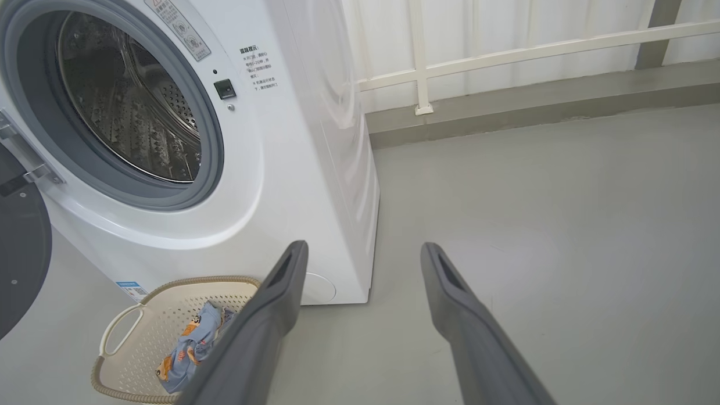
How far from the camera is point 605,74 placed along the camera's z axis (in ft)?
3.34

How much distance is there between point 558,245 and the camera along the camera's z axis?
0.57m

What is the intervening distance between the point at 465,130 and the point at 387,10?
47.9 centimetres

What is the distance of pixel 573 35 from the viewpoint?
0.92 meters

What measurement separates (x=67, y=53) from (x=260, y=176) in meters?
0.38

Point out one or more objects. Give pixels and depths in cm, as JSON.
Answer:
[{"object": "white railing", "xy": [536, 52], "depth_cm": 94.7}]

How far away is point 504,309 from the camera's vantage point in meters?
0.49

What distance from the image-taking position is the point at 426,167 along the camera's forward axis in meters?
0.93

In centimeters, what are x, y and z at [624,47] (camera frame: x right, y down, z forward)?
(92.4, -54.0, 96.2)

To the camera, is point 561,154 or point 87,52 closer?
point 87,52

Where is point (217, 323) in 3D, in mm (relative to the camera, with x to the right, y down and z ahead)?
(-265, 225, 519)

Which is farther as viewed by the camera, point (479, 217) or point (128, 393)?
point (479, 217)

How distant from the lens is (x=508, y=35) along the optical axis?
0.94 m

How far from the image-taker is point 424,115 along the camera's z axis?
3.472 ft

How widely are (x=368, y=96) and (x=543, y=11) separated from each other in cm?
62.3

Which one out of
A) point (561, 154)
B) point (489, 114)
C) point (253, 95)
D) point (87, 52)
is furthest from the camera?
point (489, 114)

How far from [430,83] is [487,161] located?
16.28 inches

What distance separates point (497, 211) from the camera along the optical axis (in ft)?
2.28
